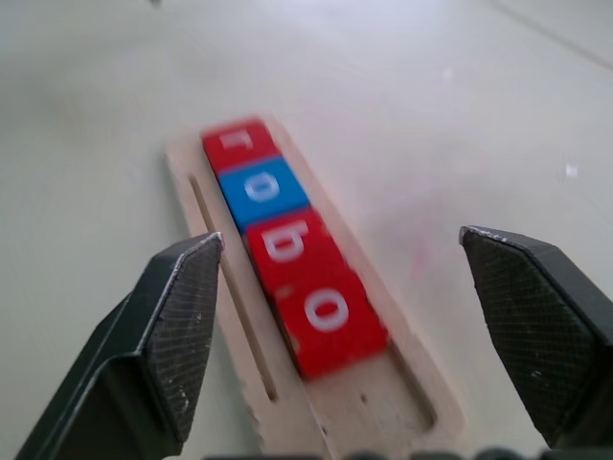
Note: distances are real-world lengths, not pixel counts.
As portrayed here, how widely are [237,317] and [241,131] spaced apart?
0.090 metres

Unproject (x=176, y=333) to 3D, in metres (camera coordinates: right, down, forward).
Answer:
(-0.023, 0.019, 0.070)

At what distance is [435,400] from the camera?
11.3cm

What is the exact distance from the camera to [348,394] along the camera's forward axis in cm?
11.5

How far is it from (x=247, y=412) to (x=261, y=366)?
0.014 metres

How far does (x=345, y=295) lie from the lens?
5.00 inches

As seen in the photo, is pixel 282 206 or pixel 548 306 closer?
pixel 548 306

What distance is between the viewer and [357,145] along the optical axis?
18.4 cm

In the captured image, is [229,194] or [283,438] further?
[229,194]

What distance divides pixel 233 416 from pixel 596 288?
98mm

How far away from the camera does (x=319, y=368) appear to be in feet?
0.376

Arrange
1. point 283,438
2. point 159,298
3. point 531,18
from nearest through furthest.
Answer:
point 159,298 < point 283,438 < point 531,18

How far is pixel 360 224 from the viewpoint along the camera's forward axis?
15.6 centimetres

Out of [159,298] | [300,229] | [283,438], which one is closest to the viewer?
[159,298]

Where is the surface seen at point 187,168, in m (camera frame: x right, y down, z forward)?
(-0.052, -0.027, 0.170)

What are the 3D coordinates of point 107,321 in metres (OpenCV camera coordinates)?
(-0.032, 0.015, 0.063)

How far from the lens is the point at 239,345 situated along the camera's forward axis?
0.403 feet

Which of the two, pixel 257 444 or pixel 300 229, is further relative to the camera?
pixel 300 229

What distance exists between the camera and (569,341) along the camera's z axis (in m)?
0.062

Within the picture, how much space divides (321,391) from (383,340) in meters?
0.025

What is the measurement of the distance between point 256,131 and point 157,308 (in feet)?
0.415

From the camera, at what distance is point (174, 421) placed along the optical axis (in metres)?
0.065

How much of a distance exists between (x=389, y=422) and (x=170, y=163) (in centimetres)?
13.6
